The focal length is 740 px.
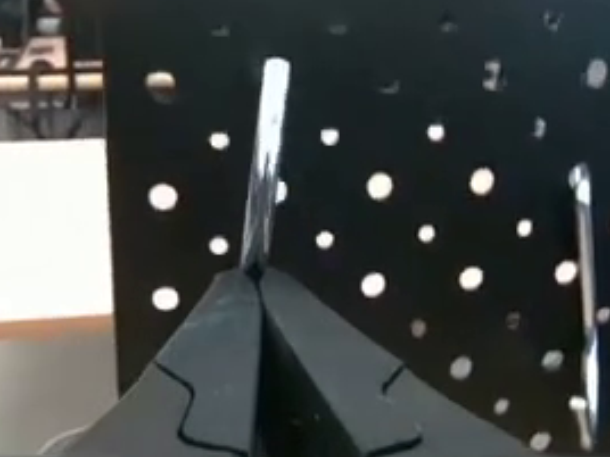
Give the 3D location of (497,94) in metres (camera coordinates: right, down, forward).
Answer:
(0.043, -0.031, 0.176)

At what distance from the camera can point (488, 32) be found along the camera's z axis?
169 millimetres

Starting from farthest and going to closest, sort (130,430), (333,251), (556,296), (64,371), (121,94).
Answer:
1. (64,371)
2. (556,296)
3. (333,251)
4. (121,94)
5. (130,430)

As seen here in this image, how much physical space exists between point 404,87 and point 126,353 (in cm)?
9.0

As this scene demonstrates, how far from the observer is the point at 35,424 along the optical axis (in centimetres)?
180.3

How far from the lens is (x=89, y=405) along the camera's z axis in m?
1.890

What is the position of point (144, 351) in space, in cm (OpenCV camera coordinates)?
(-3.9, 3.0, 17.7)

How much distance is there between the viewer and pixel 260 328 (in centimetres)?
8.5

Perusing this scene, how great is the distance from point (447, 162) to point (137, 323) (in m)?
0.082

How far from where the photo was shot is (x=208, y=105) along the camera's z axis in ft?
0.521

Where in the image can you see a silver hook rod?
[260, 162]

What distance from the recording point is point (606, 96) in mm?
183

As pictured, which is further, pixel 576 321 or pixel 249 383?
pixel 576 321

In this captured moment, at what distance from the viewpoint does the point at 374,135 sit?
0.172 metres

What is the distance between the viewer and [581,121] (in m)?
0.184

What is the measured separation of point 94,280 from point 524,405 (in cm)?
80.0

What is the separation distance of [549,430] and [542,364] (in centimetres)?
2.1

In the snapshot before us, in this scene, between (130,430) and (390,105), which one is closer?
(130,430)
